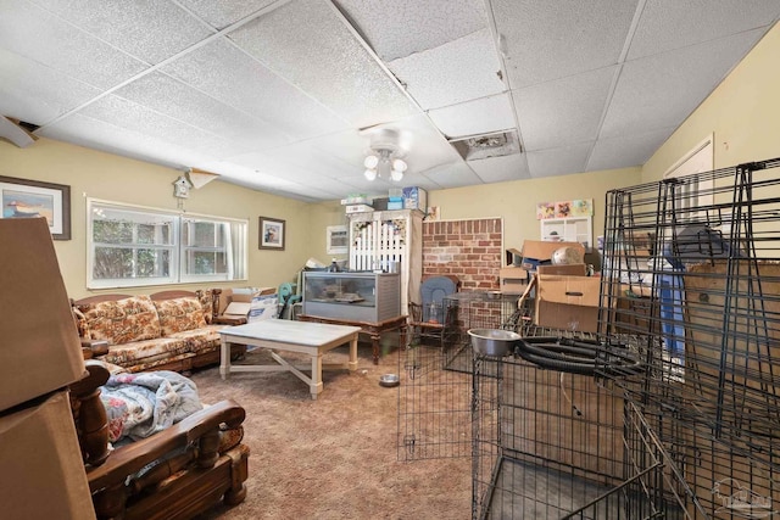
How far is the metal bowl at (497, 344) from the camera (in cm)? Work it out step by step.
Edge pixels: (468, 335), (521, 338)
Real span ~ 18.5 cm
Span in the image = sqrt((521 - 468)**2 + (338 - 335)**2) = 53 px
Focal length ~ 320 px
Distance from the camera = focal length * real span / span in the image = 320 * 18.5 / 53 = 111.7 cm
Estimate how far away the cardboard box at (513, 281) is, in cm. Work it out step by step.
Edge pixels: (499, 280), (528, 280)
Real span ~ 27.2 cm
Span in the image = 528 - 499 = 29 px
Distance from the camera = focal length * real span / span in the image = 320 * 27.2 / 29 = 300.1 cm
